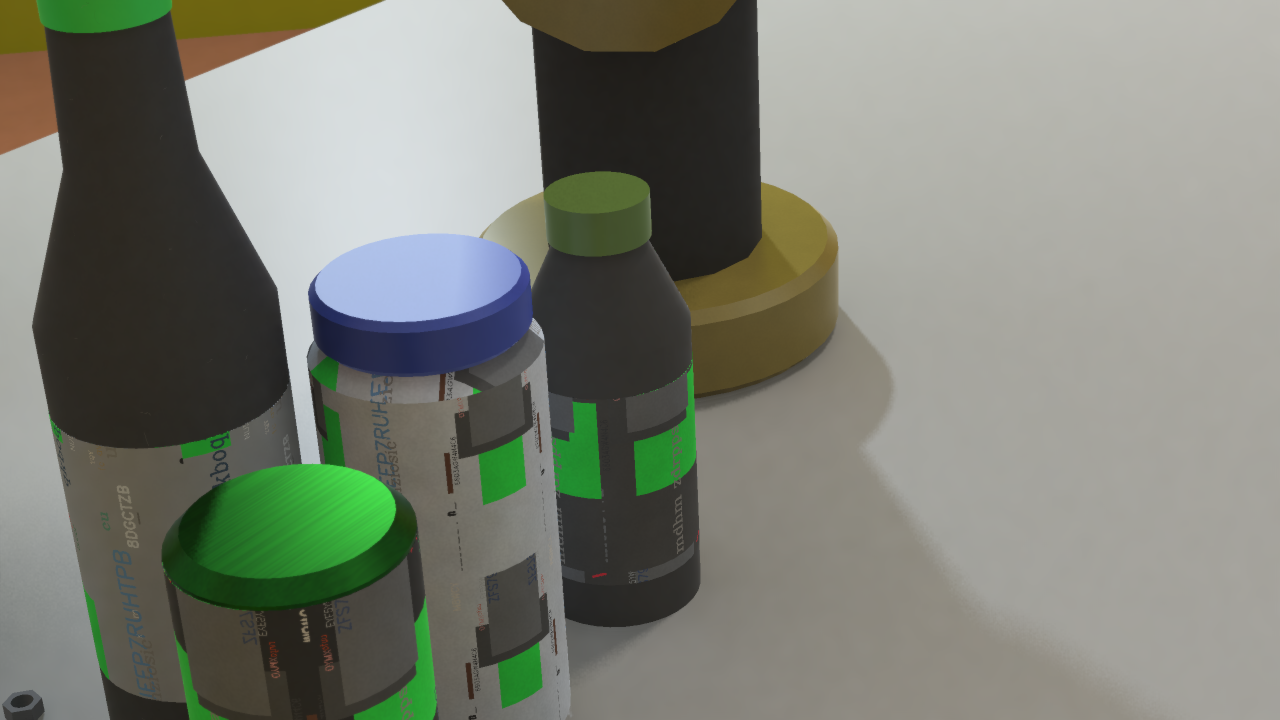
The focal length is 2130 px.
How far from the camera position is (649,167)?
74.4cm

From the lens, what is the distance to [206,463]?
0.515m

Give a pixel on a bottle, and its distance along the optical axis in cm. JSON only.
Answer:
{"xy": [618, 405], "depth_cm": 60.0}

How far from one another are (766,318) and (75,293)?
309mm

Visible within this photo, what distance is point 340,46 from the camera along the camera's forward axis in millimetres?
1120

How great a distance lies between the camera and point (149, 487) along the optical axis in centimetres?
51.5

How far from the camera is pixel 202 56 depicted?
3.082 meters

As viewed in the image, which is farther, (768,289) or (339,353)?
(768,289)

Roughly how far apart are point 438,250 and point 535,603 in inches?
3.77

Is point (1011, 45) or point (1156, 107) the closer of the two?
point (1156, 107)

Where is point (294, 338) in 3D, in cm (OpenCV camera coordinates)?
(-13.3, -0.8, 81.7)

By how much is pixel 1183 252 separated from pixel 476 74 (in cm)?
38.7

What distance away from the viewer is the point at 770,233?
0.798 metres

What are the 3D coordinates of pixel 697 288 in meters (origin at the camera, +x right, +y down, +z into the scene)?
(0.021, -0.026, 0.759)

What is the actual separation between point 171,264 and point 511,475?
100mm

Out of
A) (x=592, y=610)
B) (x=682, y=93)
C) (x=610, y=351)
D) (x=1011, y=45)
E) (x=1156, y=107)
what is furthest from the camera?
(x=1011, y=45)

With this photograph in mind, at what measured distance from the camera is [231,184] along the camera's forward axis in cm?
95.8

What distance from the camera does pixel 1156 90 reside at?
3.311ft
